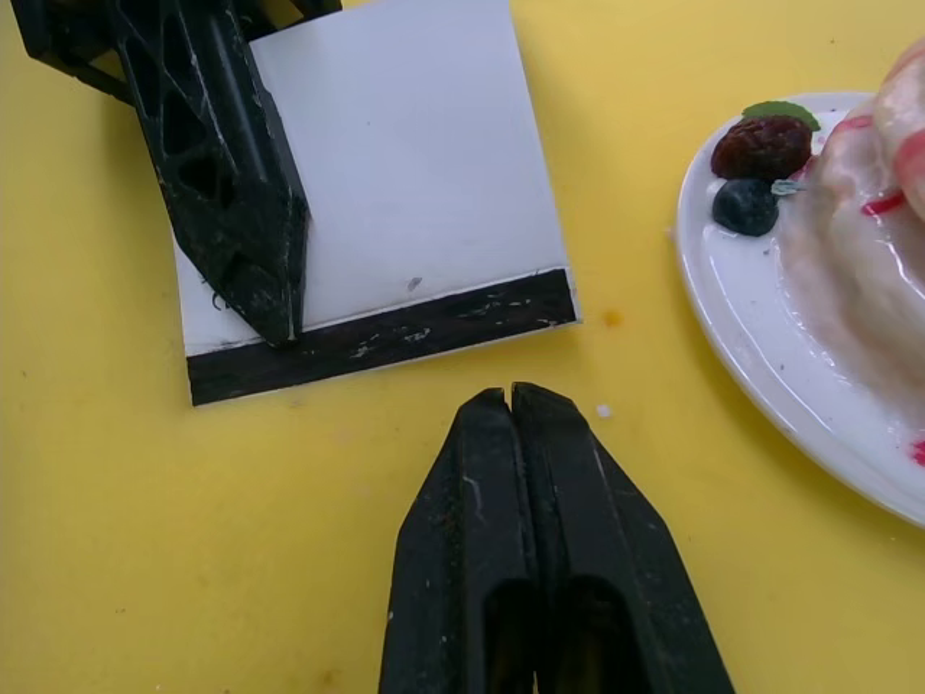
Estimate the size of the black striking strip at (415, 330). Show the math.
Actual size ≈ 7.8 cm
Opposite edges: (191, 384), (570, 294)
Apparent size = √((570 - 191)² + (384 - 294)²) = 390 px
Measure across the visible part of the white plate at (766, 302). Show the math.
Actual size ≈ 8.5 cm
Opposite edges: (689, 169), (886, 508)
Apparent size = √((886 - 689)² + (508 - 169)²) = 392 px
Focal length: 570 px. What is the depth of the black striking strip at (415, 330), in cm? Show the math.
Depth = focal length × actual size / apparent size = 570 × 7.8 / 390 = 11.4 cm
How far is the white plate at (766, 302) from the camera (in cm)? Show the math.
Depth = focal length × actual size / apparent size = 570 × 8.5 / 392 = 12.4 cm
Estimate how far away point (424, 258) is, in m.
0.117
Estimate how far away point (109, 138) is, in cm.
14.5
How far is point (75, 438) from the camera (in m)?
0.113
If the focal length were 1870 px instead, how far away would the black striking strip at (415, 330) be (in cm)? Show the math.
Depth = focal length × actual size / apparent size = 1870 × 7.8 / 390 = 37.4 cm
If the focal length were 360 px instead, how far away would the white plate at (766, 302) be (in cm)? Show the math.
Depth = focal length × actual size / apparent size = 360 × 8.5 / 392 = 7.8 cm
